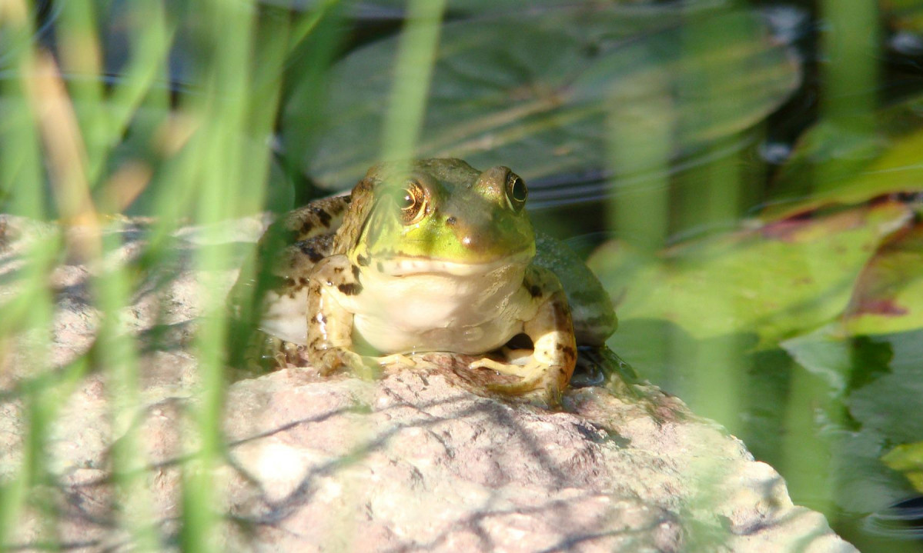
What's the camera's distance to the green frog at (426, 278)? Report lengths in centimetres.
=> 21.2 centimeters
How far does the surface at (309, 247) lie from the point of view of this shot? Report lengths in centimetres.
=> 24.9 centimeters
How far away does the surface at (351, 289) sit from the point where this was shot? Report lengths in centimetres.
=> 22.6 centimeters
Estimate the true distance between the green frog at (426, 278) and the surface at (514, 315). Report lengths in centimetres.
=> 2.2 centimeters
If I'm looking through this camera, how far away is the surface at (514, 315)? Report lengths in centimetres.
=> 22.6 centimeters
How far away from the viewer does the surface at (448, 237) sit? Report lengths in centimetres.
=> 20.4 centimeters
